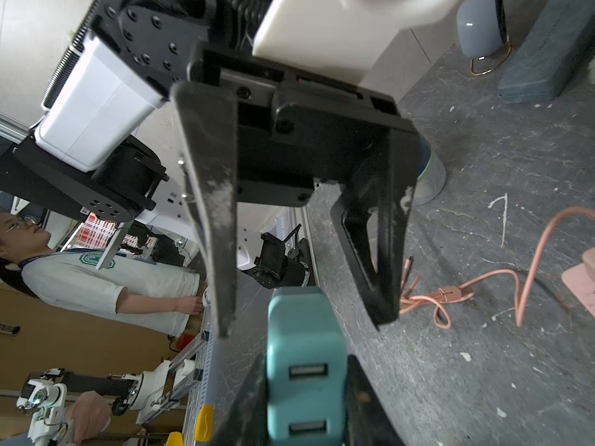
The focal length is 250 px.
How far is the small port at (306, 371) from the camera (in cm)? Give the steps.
Physical size ≈ 1.2 cm
Opposite edges: (288, 373), (327, 369)
Size in the image = √((327 − 288)² + (373 − 369)²) = 39 px
Distance from the camera = focal length × physical size ÷ size in the image = 250 × 1.2 ÷ 39 = 7.7 cm
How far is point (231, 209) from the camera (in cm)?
9.1
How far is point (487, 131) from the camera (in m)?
0.380
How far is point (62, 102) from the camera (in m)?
0.204
